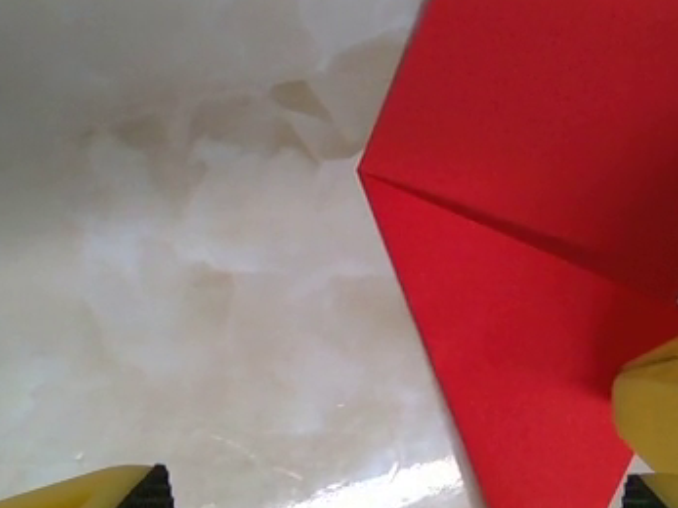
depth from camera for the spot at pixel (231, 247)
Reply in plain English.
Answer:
Around 0.180 m.
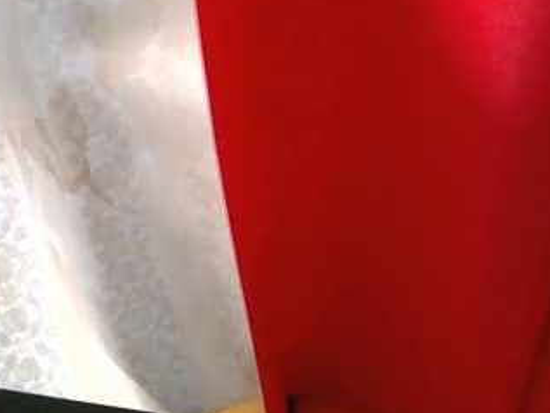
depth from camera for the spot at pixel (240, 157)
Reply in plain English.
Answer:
Around 0.072 m.
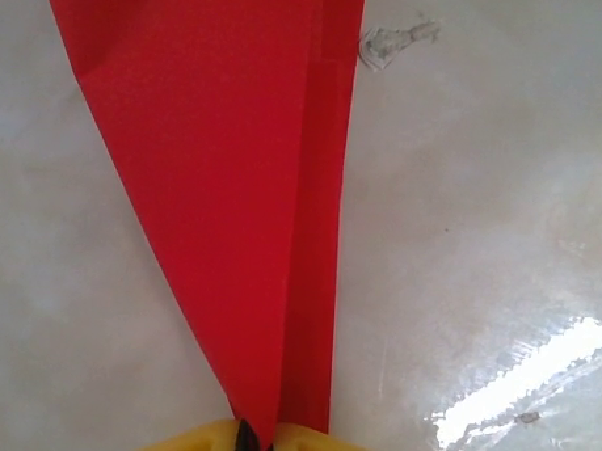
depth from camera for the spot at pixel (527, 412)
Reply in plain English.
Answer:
Around 0.094 m.
